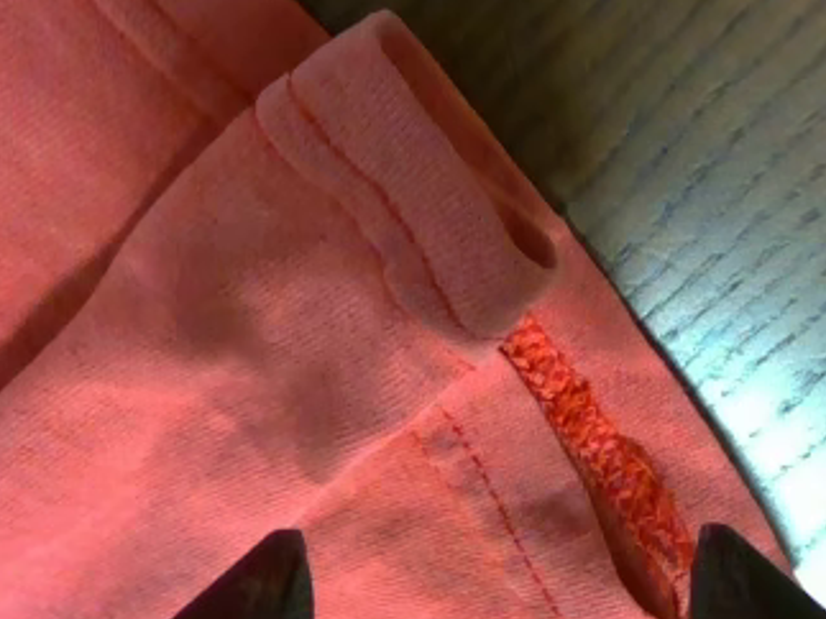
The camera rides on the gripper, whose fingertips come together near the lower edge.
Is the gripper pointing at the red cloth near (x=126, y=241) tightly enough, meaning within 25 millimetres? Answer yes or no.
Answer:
No
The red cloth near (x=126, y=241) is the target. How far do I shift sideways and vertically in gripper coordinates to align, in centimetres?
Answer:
It's 4.9 centimetres to the left and 3.1 centimetres up in the gripper's frame.
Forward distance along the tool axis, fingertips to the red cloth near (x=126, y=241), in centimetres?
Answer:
Something like 3.1 centimetres.
